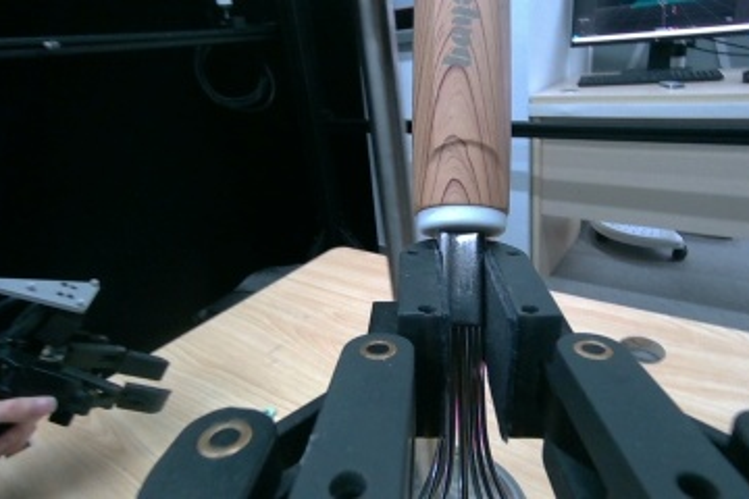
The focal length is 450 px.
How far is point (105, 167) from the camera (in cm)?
127.1
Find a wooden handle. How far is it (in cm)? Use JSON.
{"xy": [460, 25], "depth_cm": 11.2}
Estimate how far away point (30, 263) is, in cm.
117.0
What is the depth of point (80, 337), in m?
0.409
